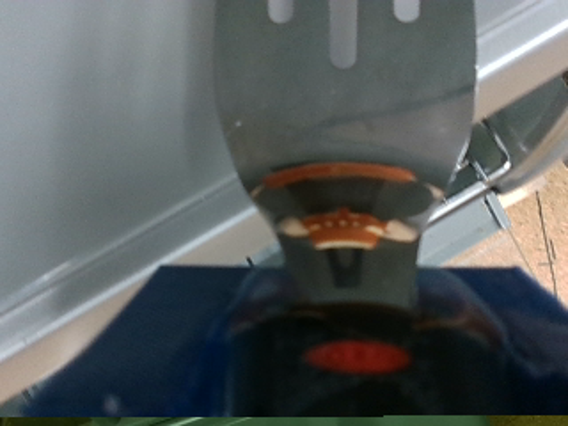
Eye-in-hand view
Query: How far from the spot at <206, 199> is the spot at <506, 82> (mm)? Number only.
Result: 85
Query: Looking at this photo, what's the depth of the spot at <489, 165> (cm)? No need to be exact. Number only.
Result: 25
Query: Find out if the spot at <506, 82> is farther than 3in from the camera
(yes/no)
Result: Yes
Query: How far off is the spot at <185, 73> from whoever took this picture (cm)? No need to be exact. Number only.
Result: 14
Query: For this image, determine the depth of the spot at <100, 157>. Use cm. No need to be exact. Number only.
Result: 13
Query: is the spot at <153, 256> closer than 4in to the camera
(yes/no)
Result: No
